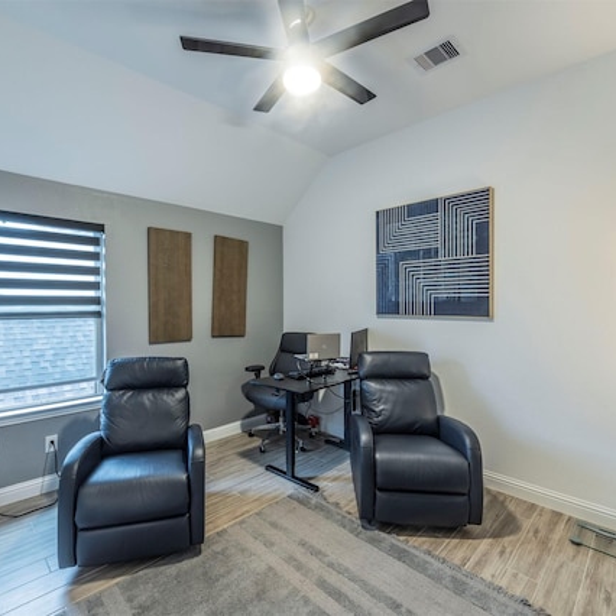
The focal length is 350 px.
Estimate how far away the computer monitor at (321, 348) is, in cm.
324.8
